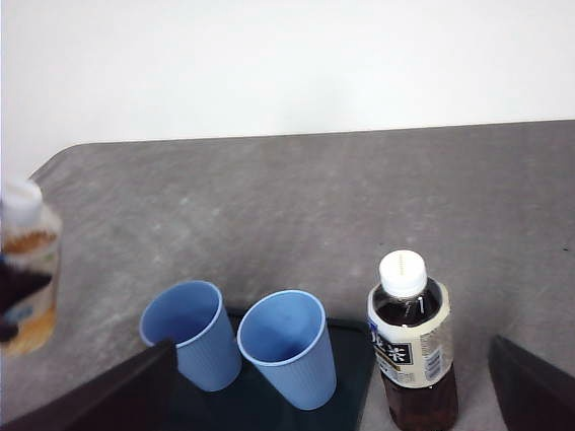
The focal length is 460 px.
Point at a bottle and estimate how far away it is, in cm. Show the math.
Position in the image: (409, 308)
Opposite edges: (374, 347), (451, 341)
Apparent size = √((451 − 374)² + (347 − 341)²) = 77 px
True size ≈ 5.7 cm
Distance from the camera = focal length × true size ÷ apparent size = 460 × 5.7 ÷ 77 = 34.1 cm
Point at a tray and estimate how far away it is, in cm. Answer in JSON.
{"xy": [246, 416], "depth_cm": 47.0}
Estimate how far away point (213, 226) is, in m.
0.71
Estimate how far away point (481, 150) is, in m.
0.71
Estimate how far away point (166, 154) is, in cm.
90.0
